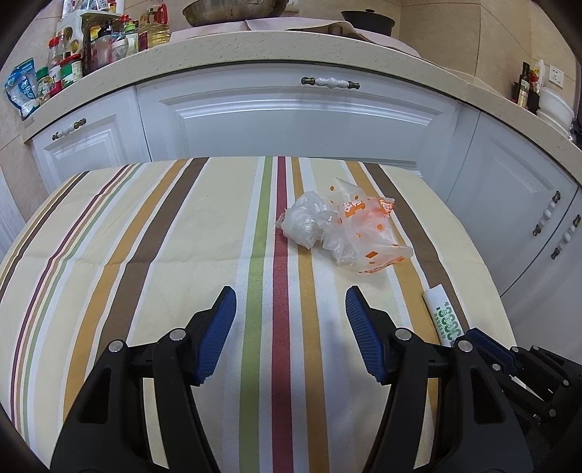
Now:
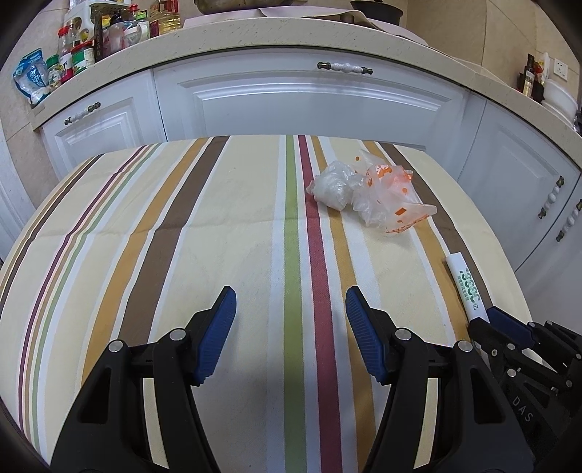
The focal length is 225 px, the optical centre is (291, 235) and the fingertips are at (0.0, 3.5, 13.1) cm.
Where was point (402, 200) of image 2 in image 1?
[374, 241]
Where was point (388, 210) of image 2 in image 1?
[357, 252]
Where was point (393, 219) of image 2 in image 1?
[364, 260]
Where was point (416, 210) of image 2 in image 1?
[389, 252]
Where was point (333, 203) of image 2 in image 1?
[301, 241]
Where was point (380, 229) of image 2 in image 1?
[353, 267]
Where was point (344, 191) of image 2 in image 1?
[312, 229]
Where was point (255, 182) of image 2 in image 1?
[226, 212]
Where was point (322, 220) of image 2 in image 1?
[290, 259]
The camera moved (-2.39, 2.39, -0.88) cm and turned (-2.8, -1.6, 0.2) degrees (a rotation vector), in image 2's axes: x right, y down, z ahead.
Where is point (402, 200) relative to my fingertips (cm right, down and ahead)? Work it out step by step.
Match in image 1: (374, 241)
Lens distortion: too large to triangulate
Estimated depth ≈ 16.8 cm
Right of the camera ≈ 9.1 cm
Down from the camera ≈ -2.9 cm
Offset = (right, down, depth) - fingertips = (9.1, -2.9, 16.8) - (0.0, 3.5, 13.1) = (9.1, -6.4, 3.7) cm
Is that point where the fingertips would close? no
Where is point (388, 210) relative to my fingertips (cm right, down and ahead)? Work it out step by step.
Match in image 1: (357, 252)
Lens distortion: small
Corrected for the turn = (357, 252) rotated by (2.8, 1.6, -0.2) degrees = (364, 241)
Parallax in y = 241 - 210 = 31 px
Pixels from centre = 241 - 235 = 6 px
Depth = (focal length × move down - pixels from centre × move ahead) / parallax = (225 × 2.39 - 6 × (-0.88)) / 31 = (537.75 - (-5.28)) / 31 = 543.03 / 31 = 17.5 cm
Right of the camera ≈ 8.1 cm
Down from the camera ≈ -2.0 cm
Offset = (right, down, depth) - fingertips = (8.1, -2.0, 17.5) - (0.0, 3.5, 13.1) = (8.1, -5.5, 4.4) cm
Is that point where the fingertips would close? no
